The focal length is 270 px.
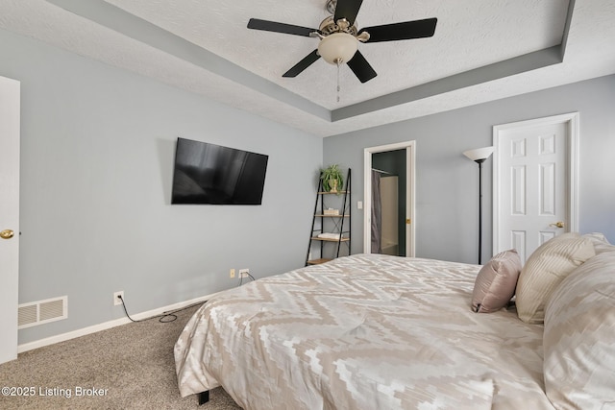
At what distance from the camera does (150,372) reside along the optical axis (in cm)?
180

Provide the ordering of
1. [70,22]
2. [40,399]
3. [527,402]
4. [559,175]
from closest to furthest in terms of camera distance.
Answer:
1. [527,402]
2. [40,399]
3. [70,22]
4. [559,175]

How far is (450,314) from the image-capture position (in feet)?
4.06

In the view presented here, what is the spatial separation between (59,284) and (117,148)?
1.25 m

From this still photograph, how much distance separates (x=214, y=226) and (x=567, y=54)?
3.79m

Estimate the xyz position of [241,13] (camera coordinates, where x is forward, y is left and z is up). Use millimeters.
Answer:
(2068, 504, 1465)

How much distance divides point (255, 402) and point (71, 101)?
271 cm

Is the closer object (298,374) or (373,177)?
(298,374)

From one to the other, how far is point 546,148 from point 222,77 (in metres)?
3.52

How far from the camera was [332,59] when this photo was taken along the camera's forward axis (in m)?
1.88

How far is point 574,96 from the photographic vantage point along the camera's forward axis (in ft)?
9.04

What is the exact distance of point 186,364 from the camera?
142 centimetres

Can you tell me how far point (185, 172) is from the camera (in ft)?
9.61

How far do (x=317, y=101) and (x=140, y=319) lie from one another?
10.7ft

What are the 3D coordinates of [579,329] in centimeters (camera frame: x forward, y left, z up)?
(71, -72, -33)

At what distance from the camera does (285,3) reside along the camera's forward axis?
1.95m

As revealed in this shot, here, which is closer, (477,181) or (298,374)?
(298,374)

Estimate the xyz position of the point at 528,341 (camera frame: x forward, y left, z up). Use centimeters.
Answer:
(97, -79, -49)

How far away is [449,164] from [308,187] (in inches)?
82.3

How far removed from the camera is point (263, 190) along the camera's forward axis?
12.5ft

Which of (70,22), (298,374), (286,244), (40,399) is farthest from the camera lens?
(286,244)

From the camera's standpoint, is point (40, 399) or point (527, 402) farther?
point (40, 399)

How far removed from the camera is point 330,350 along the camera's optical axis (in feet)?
3.21
